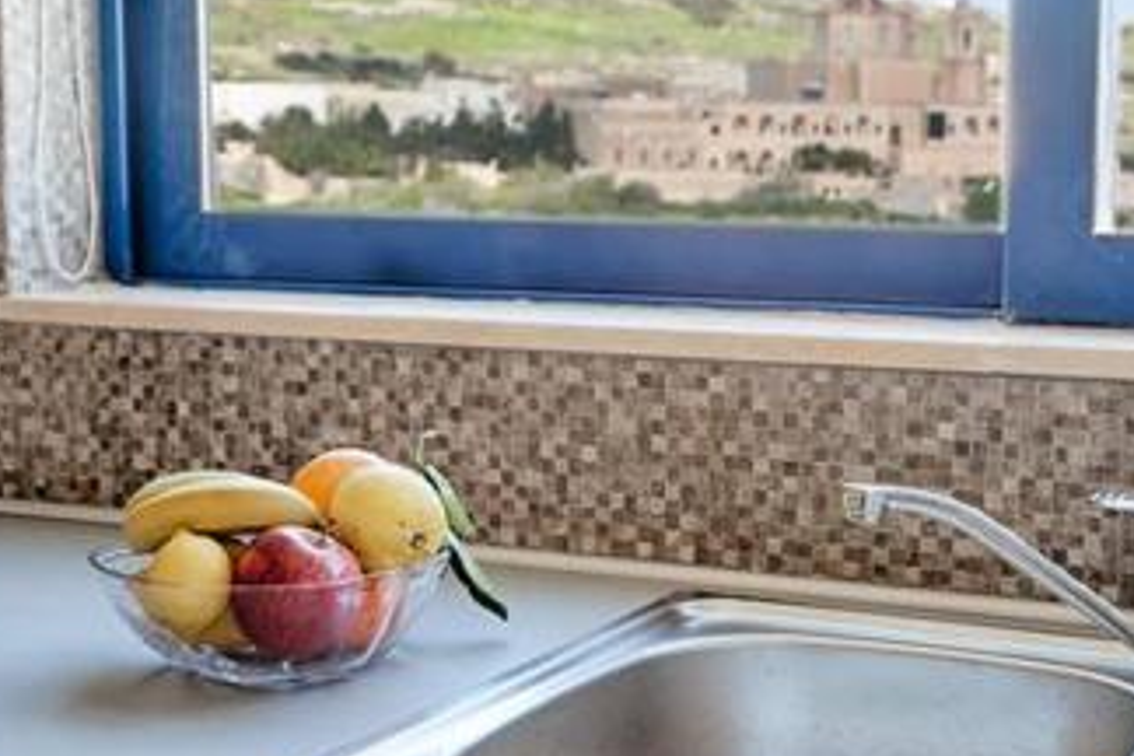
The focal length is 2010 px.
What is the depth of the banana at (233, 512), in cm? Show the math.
Edges: (121, 528), (305, 497)
True size ≈ 12.6 cm
Apparent size = √((305 - 121)² + (528 - 497)²) = 187 px
Depth = focal length · true size / apparent size = 2010 · 12.6 / 187 = 135.4 cm
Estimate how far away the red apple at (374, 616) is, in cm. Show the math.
Edges: (387, 571), (368, 650)
True size ≈ 5.4 cm
Apparent size = √((387 - 368)² + (650 - 571)²) = 81 px
Depth = focal length · true size / apparent size = 2010 · 5.4 / 81 = 134.0 cm
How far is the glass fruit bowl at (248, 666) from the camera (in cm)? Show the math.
Edges: (89, 566), (440, 580)
True size ≈ 23.0 cm
Apparent size = √((440 - 89)² + (580 - 566)²) = 351 px
Depth = focal length · true size / apparent size = 2010 · 23.0 / 351 = 131.7 cm
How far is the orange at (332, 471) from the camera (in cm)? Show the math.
Edges: (311, 504), (372, 451)
True size ≈ 5.7 cm
Apparent size = √((372 - 311)² + (504 - 451)²) = 81 px
Depth = focal length · true size / apparent size = 2010 · 5.7 / 81 = 141.4 cm
